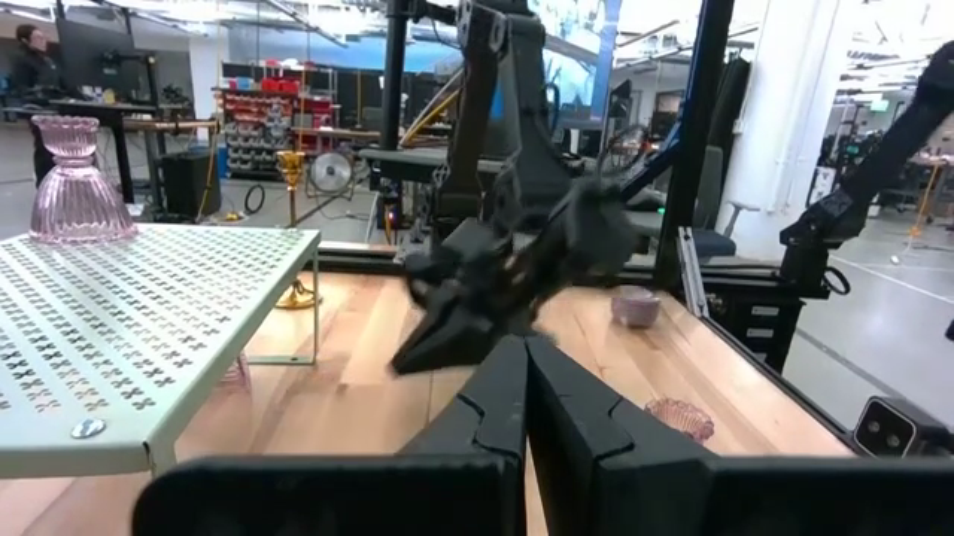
- If the camera faces along -z, as in OpenGL, which would have the larger z coordinate, the gold candlestick at (300, 297) or the ribbed pink cup at (75, 206)?
- the ribbed pink cup
- Which way in the image would the ribbed pink cup at (75, 206) need to slide to cover the gold candlestick at (300, 297), right or left?
- right
- Suppose the robot is aiming for the ribbed pink cup at (75, 206) but is positioned above the gold candlestick at (300, 297) by mistake. To fix this, should it move left or right?
- left
- If y grows downward from the top of the photo, does the gold candlestick at (300, 297) have a smaller y than the ribbed pink cup at (75, 206)?
- no
- Which wording, closer to or farther from, turns 'the ribbed pink cup at (75, 206) is ___ the lens than the gold candlestick at (300, 297)' into a correct statement?
- closer to
